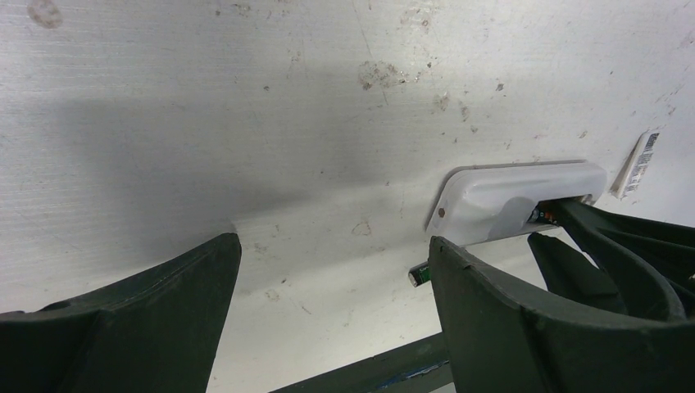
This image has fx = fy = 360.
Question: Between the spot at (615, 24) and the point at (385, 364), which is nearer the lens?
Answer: the spot at (615, 24)

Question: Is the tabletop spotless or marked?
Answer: The tabletop is marked with small spots and smudges.

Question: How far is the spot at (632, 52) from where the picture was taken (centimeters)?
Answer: 19.1 centimeters

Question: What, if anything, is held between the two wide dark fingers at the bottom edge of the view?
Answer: Nothing, they are apart

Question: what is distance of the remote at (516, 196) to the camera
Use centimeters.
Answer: 19.5 centimeters

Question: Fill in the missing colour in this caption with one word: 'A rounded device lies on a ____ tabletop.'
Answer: White

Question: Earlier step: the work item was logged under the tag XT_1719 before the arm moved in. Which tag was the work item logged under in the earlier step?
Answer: The work item was logged under the tag XT_1719.

